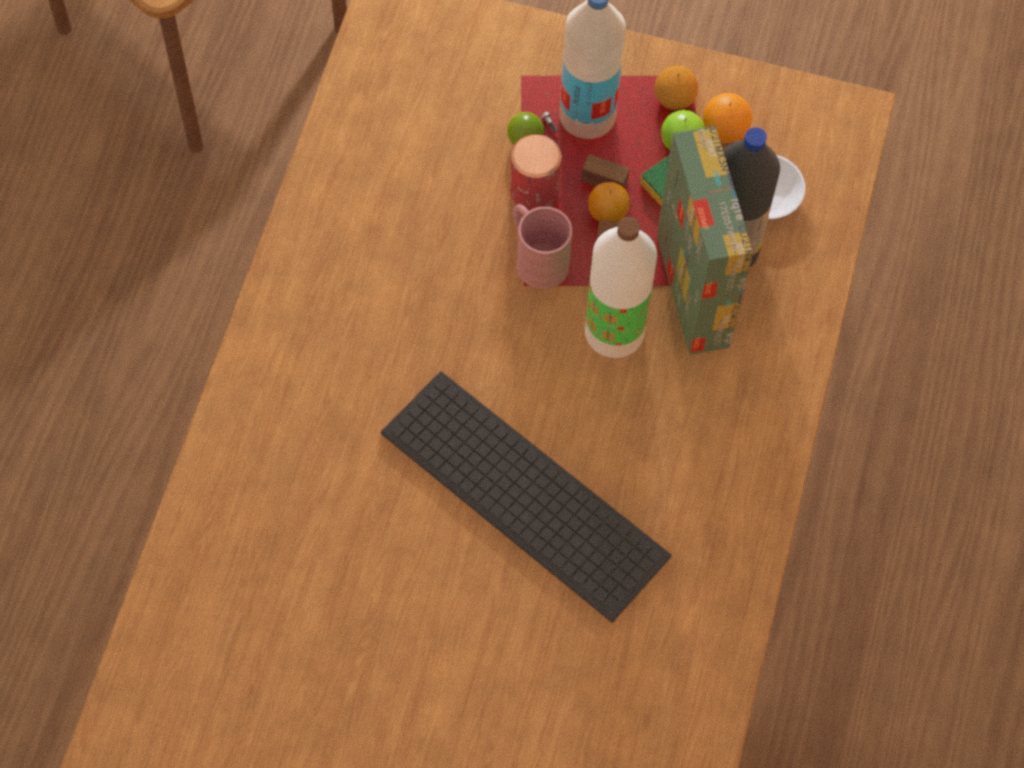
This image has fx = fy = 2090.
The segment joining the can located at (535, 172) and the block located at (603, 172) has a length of 0.14 metres.
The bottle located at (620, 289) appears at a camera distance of 2.88 metres.
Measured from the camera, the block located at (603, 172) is 3.16 metres away.
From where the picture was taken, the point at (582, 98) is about 3.14 metres away.
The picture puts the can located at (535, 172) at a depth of 3.08 metres.
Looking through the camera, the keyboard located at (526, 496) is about 2.96 metres away.
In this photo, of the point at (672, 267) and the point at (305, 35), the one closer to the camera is the point at (672, 267).
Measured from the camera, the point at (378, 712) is 2.84 metres away.
